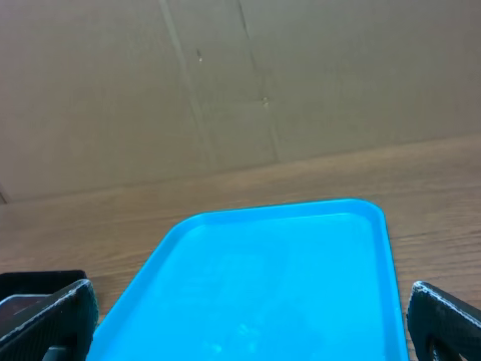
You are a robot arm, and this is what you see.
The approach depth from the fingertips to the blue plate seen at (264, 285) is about 203 mm.
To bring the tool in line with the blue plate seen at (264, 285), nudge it right.
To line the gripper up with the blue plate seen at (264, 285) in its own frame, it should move 13 mm right and 181 mm down.
